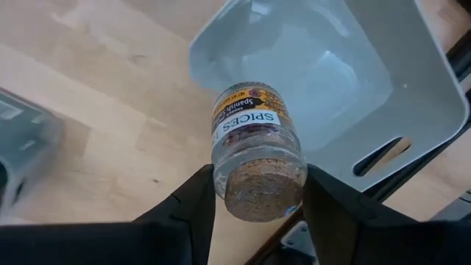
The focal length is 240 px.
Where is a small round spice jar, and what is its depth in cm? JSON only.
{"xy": [260, 165], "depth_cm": 8.3}
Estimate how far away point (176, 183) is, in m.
0.309
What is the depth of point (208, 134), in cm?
27.5
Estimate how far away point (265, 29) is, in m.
0.221
